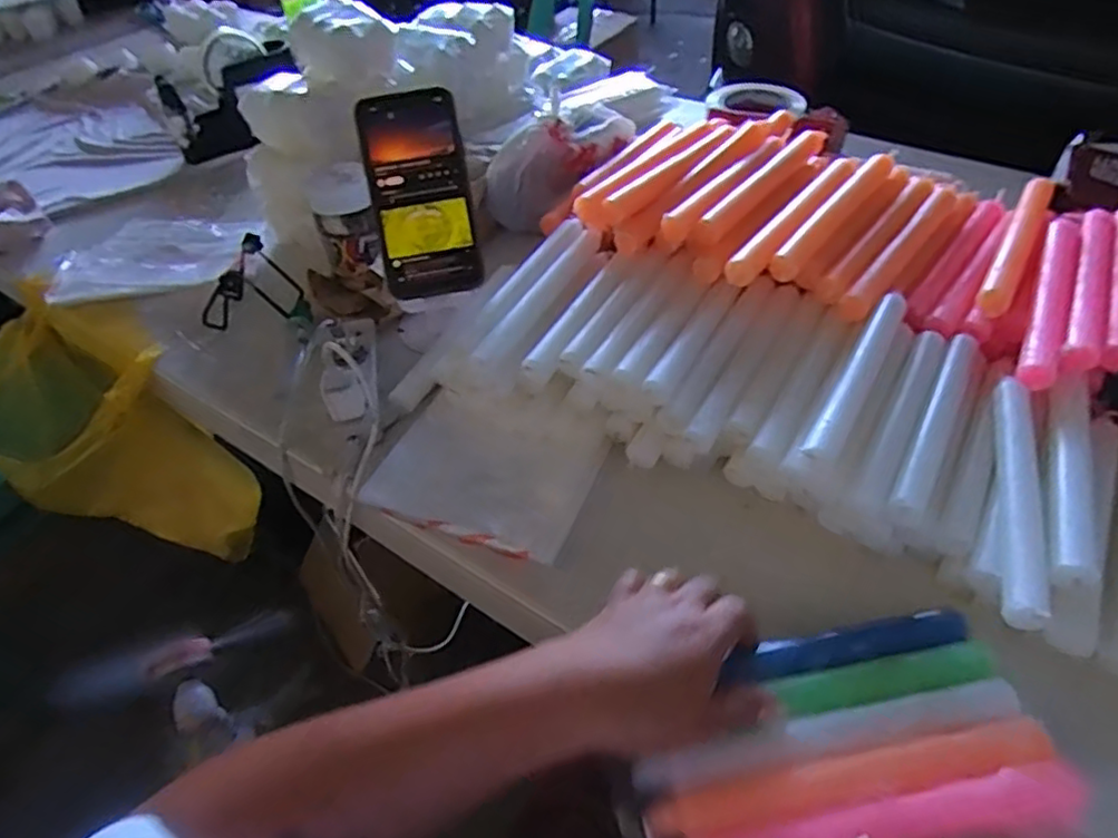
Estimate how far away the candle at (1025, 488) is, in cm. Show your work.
Opposite edges: (1016, 381), (1026, 631)
Physical span across the line of sight ~ 15.4 cm
Span in pixels = sqrt((1026 - 1016)**2 + (631 - 381)**2) = 250 px
Focal length ~ 690 px
Distance from the camera = focal length * physical span / span in pixels = 690 * 15.4 / 250 = 42.5 cm
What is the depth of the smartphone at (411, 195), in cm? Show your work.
Opposite edges: (402, 92), (439, 296)
Physical span across the line of sight ~ 16.8 cm
Span in pixels = sqrt((439 - 402)**2 + (296 - 92)**2) = 207 px
Distance from the camera = focal length * physical span / span in pixels = 690 * 16.8 / 207 = 56.0 cm
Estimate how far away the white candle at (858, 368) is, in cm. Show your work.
Opposite edges: (902, 297), (813, 462)
Physical span across the line of sight ~ 13.1 cm
Span in pixels = sqrt((902 - 813)**2 + (462 - 297)**2) = 187 px
Distance from the camera = focal length * physical span / span in pixels = 690 * 13.1 / 187 = 48.3 cm
